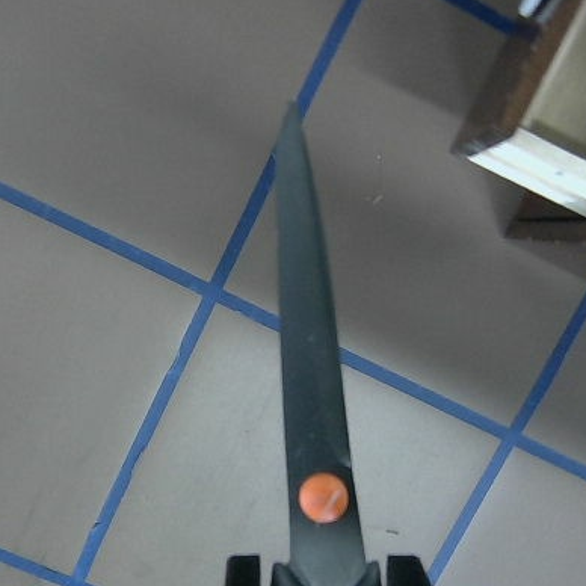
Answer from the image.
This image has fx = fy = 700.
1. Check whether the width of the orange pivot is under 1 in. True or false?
true
